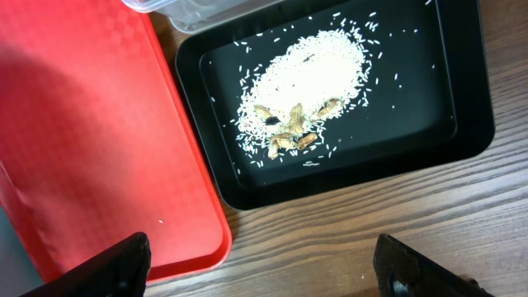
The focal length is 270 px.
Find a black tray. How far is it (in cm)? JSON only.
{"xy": [435, 131], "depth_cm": 28.2}
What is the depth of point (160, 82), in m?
0.309
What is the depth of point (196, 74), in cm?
29.2
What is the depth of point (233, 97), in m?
0.301
